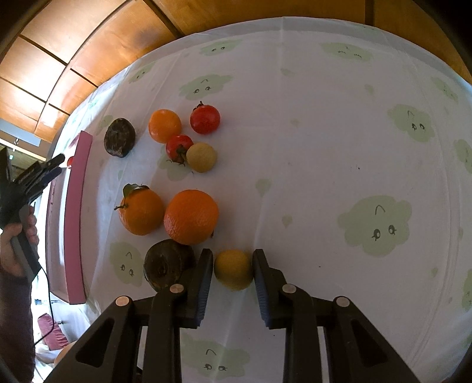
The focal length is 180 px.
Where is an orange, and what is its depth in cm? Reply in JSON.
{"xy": [191, 217], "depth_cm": 11.4}
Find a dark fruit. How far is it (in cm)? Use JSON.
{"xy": [120, 136], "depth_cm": 17.9}
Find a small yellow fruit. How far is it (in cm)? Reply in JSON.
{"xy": [233, 267], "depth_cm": 11.2}
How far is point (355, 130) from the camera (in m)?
0.117
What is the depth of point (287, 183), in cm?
12.9
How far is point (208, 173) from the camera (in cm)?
15.3
